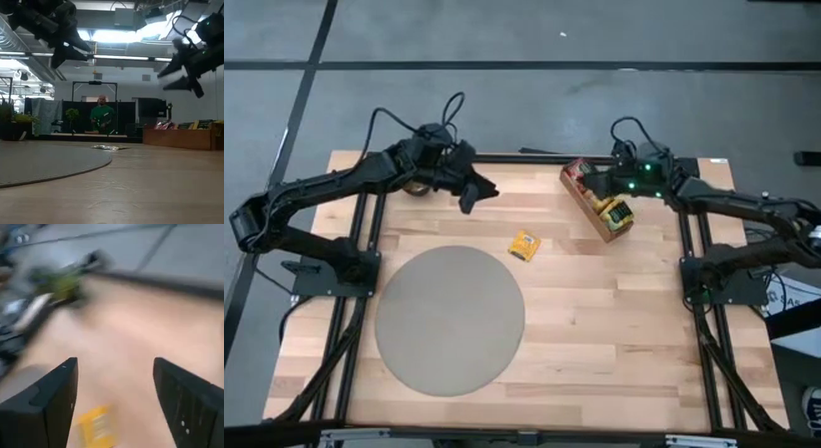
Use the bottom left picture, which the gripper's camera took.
I need to point straight at the loose sachet seen at (97, 426). How much left/right, how much up/down? Measure in cm. Round it.

Left: 1 cm, down: 18 cm

How far away along the pointing direction is the loose sachet seen at (97, 426) from the gripper fingertips? Measure in cm. Round it.

14 cm

